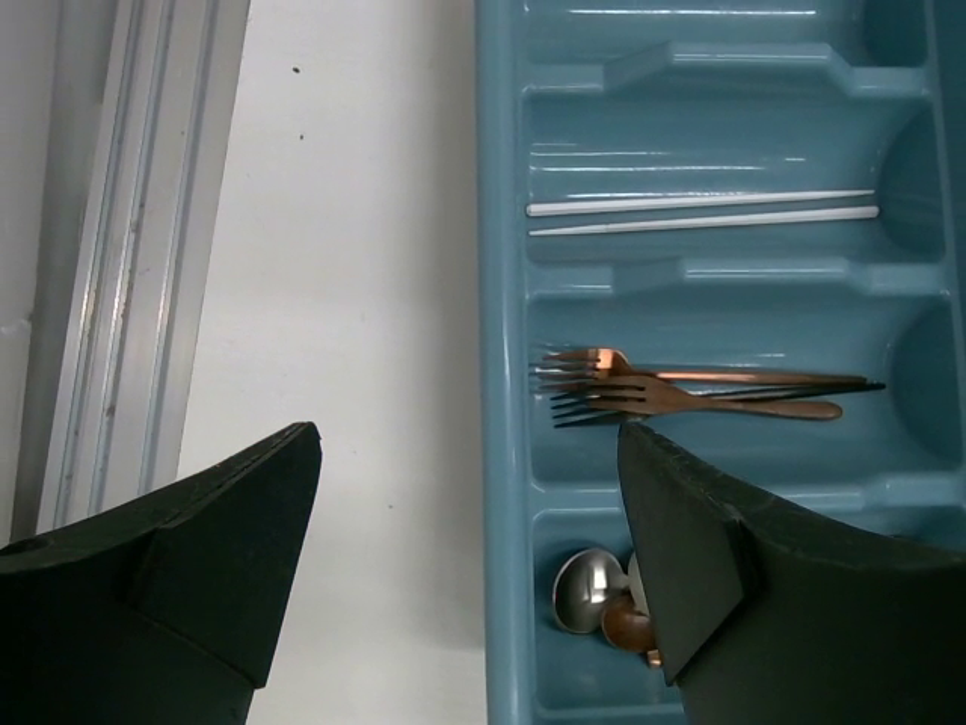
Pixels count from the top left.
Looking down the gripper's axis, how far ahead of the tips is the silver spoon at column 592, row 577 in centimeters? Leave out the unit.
4.0
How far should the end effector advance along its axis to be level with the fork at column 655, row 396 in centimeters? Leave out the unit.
13.0
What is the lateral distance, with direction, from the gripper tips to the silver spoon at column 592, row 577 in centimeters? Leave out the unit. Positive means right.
+6.7
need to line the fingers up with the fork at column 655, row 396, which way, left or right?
right
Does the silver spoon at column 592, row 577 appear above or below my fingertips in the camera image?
below
